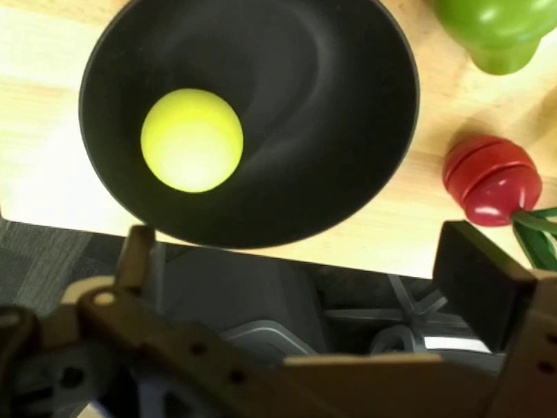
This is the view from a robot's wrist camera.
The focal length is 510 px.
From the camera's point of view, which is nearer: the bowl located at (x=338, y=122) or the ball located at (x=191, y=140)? ball
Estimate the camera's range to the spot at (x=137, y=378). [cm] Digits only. 9.4
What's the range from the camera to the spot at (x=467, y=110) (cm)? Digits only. 33.7
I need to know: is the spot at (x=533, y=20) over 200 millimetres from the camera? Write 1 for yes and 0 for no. 1
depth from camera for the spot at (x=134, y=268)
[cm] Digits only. 12.6
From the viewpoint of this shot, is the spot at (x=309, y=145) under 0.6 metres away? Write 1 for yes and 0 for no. 1
